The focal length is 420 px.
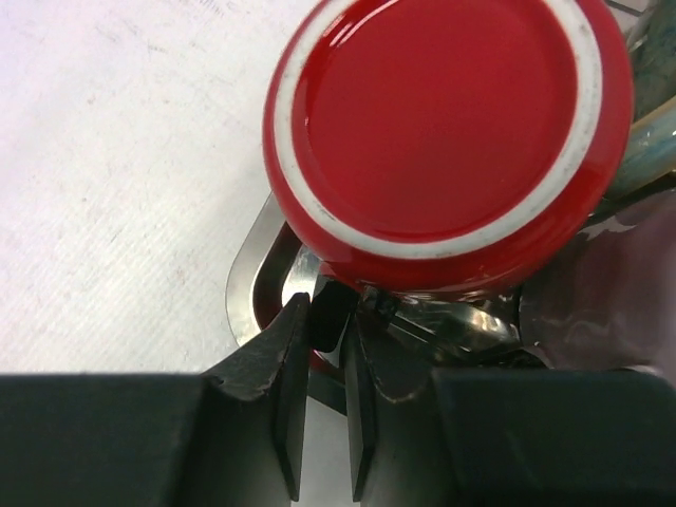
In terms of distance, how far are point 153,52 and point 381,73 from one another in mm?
147

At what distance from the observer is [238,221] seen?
18.5cm

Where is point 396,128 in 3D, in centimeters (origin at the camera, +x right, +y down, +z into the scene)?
(1.5, -3.0, 10.1)

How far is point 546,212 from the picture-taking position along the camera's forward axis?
8.9cm

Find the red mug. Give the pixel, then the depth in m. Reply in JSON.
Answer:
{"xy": [449, 131], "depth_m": 0.098}

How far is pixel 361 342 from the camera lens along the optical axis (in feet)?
0.32

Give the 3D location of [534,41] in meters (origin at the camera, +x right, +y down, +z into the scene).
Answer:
(0.046, -0.049, 0.096)

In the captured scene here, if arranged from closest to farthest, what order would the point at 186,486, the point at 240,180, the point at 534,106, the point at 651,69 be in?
the point at 186,486
the point at 534,106
the point at 651,69
the point at 240,180

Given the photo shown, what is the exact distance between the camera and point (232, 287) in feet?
0.56

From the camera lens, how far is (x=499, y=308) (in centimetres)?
16.7

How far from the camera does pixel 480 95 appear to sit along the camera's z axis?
97 mm

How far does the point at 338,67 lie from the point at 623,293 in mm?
95

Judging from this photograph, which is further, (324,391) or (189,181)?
(189,181)

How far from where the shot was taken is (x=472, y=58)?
98 millimetres

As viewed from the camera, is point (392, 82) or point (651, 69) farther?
point (651, 69)

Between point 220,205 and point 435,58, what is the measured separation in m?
0.12

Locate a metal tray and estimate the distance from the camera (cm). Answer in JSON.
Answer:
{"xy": [245, 279], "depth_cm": 17.2}

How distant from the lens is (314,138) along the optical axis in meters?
0.11
